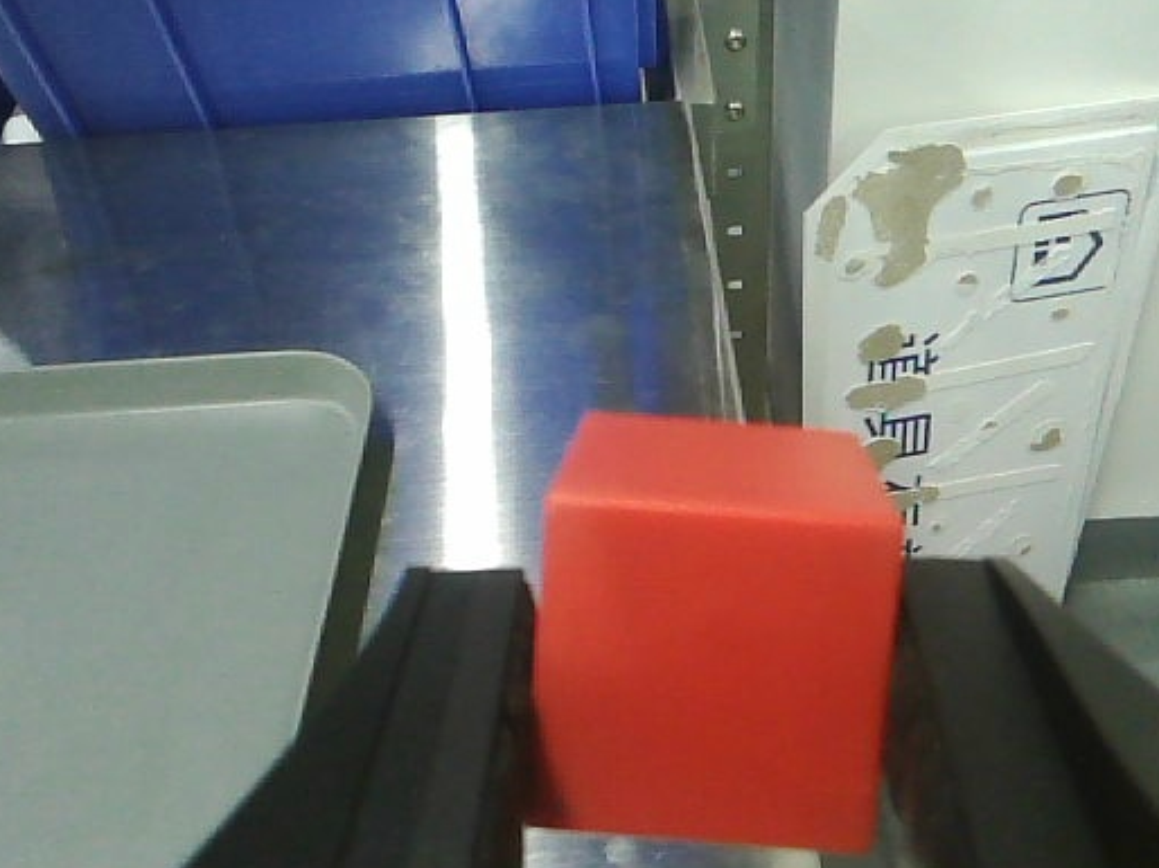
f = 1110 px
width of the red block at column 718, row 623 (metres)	0.032
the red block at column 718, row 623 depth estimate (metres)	0.101
